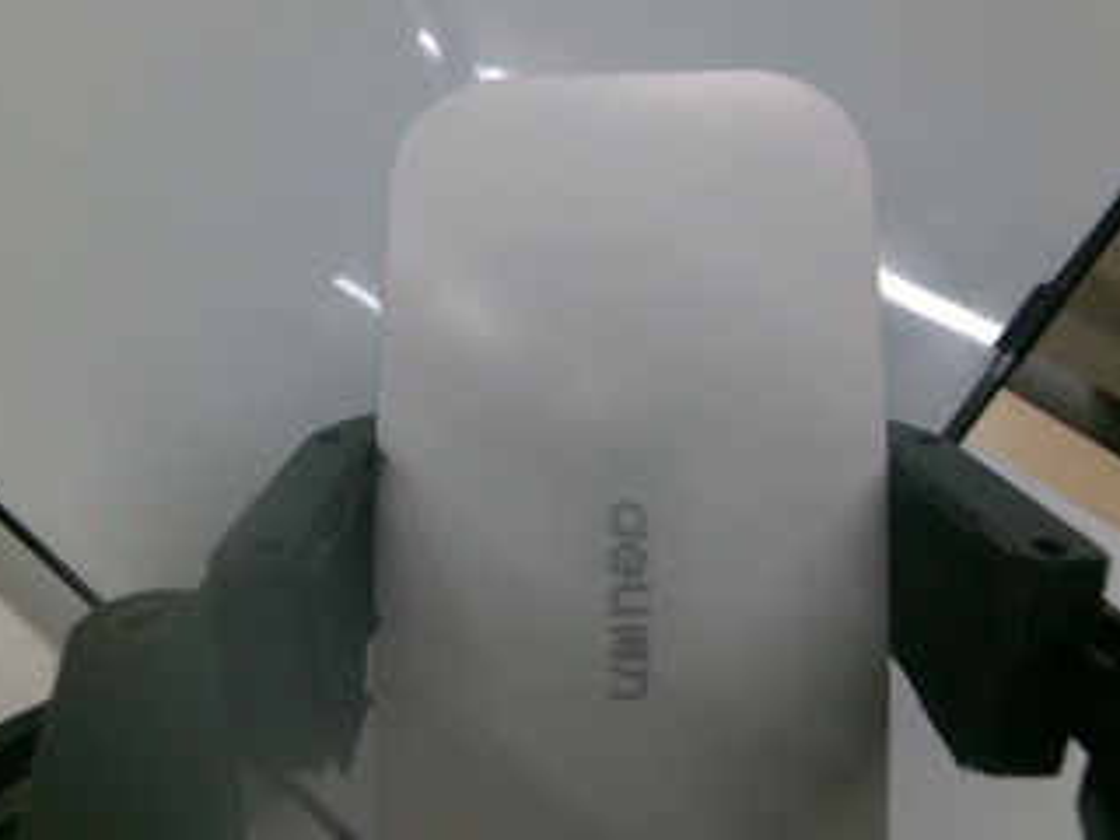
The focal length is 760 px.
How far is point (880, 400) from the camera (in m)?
0.09
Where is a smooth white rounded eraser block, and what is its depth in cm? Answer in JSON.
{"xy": [635, 642], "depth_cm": 8.4}
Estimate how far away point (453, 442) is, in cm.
8.8
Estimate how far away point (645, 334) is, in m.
0.09
